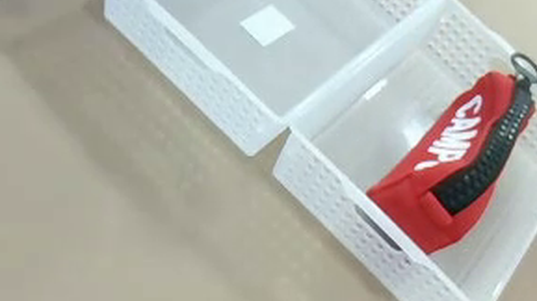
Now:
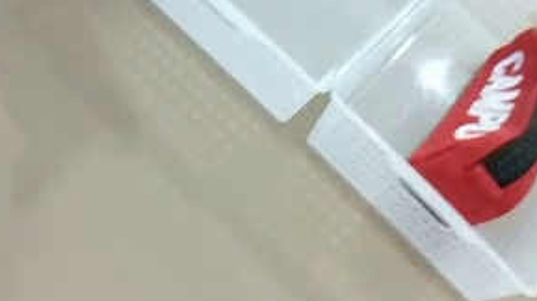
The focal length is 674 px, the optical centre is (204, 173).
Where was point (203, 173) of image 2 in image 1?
[172, 199]
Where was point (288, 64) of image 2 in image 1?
[251, 99]
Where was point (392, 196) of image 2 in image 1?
[350, 223]
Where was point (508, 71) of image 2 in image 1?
[468, 114]
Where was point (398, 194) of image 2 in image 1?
[355, 221]
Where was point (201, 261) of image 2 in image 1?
[167, 277]
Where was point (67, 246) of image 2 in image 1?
[44, 258]
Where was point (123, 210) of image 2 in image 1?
[97, 229]
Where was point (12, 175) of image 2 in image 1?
out of view
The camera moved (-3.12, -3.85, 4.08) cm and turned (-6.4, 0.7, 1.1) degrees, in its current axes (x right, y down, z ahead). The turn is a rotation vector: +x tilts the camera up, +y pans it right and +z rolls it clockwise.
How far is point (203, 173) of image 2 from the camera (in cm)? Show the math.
Match in image 1: (172, 199)
Lens distortion: small
With the camera's turn undone = (172, 199) rotated by (6.4, -0.7, -1.1) degrees = (163, 124)
Parallax in y = 124 - 173 = -49 px
Pixels from centre = 124 - 173 = -49 px
Depth = (focal length * move down - pixels from centre * move ahead) / parallax = (674 * (-3.85) - (-49) * 4.08) / (-49) = (-2594.9 - (-199.92)) / (-49) = -2394.98 / (-49) = 48.9 cm
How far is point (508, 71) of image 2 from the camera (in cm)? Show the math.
Match in image 1: (468, 114)
Lens distortion: too large to triangulate
Depth ~ 57.9 cm
